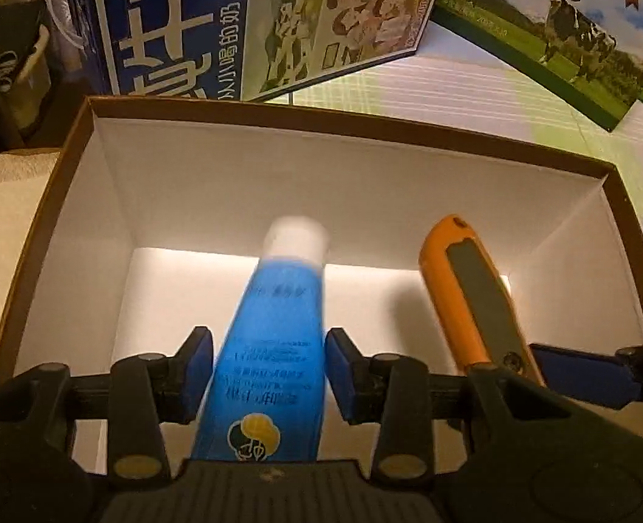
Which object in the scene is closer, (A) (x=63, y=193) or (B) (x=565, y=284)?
(A) (x=63, y=193)

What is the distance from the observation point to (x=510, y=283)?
28.0 centimetres

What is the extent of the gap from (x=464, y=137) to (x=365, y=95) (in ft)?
0.605

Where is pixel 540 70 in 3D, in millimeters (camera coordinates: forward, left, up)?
(394, -228, 186)

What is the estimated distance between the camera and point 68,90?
124.3 cm

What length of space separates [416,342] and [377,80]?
8.69 inches

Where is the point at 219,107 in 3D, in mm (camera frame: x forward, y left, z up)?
(161, 38, 58)

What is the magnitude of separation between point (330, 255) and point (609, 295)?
0.501 ft

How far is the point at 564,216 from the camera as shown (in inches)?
8.70

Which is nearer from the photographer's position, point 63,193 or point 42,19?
point 63,193

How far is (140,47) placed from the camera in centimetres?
21.1

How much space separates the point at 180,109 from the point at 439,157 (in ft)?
0.354

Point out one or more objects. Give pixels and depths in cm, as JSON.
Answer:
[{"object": "open brown-rimmed box", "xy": [343, 127], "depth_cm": 17.2}, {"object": "knife", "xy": [470, 292], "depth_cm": 17.1}, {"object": "white cap", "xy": [295, 240], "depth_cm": 17.0}]

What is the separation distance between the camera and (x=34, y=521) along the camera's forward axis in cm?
4.4

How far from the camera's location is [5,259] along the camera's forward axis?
19.59 inches

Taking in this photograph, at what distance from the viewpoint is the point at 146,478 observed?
0.058m

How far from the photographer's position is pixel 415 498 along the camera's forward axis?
57 mm
